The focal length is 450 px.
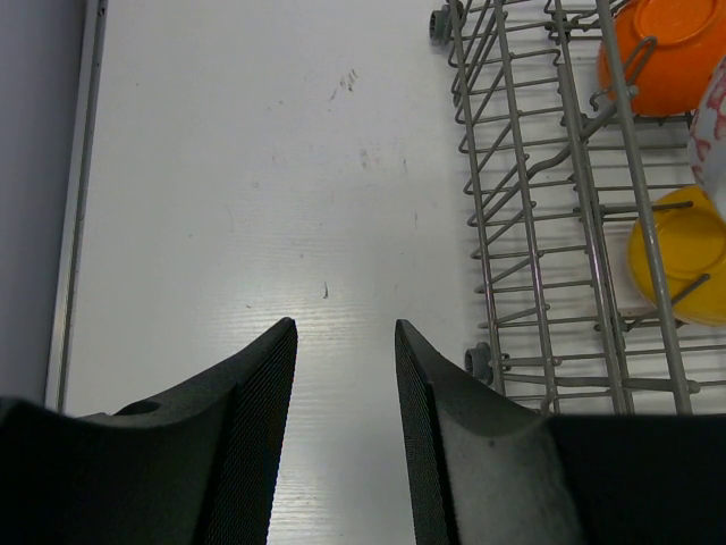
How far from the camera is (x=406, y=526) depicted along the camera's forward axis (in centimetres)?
36.0

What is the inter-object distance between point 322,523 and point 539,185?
1.178 ft

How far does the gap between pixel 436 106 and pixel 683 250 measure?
0.834ft

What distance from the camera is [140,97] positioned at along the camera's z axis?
0.44 meters

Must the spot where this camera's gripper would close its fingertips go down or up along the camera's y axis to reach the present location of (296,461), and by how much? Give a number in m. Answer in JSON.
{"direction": "down", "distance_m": 0.137}

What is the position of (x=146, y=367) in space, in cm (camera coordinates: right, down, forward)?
(-18.5, 7.9, 38.1)

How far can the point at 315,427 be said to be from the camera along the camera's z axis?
1.231ft

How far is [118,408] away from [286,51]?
1.228 ft

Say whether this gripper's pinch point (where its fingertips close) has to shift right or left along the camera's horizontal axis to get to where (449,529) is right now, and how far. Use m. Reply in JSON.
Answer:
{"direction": "right", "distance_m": 0.020}

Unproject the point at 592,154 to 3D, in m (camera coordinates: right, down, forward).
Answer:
(0.229, -0.119, 0.436)

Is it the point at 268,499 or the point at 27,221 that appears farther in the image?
the point at 27,221

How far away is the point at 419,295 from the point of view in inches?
15.87

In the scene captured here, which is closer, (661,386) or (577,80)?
(661,386)

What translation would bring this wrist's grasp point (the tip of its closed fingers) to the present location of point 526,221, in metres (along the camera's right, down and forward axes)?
(0.102, -0.049, 0.109)

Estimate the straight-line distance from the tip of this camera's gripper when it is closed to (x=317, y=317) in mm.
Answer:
250

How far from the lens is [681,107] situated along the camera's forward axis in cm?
36.3

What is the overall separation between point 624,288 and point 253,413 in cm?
40.0

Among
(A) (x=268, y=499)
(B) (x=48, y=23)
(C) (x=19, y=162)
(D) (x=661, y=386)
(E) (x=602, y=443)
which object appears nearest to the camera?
(E) (x=602, y=443)

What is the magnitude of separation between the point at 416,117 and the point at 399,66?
0.06 m

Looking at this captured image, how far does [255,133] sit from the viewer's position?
433 mm

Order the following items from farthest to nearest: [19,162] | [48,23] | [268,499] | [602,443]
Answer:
1. [48,23]
2. [19,162]
3. [268,499]
4. [602,443]

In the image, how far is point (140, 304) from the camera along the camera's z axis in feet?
1.29

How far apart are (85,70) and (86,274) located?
216 millimetres

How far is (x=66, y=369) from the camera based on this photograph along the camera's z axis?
38.1cm

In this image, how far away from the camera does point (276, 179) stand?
1.387 ft

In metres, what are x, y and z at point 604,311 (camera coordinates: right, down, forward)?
(0.109, 0.016, 0.199)

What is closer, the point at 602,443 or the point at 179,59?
the point at 602,443
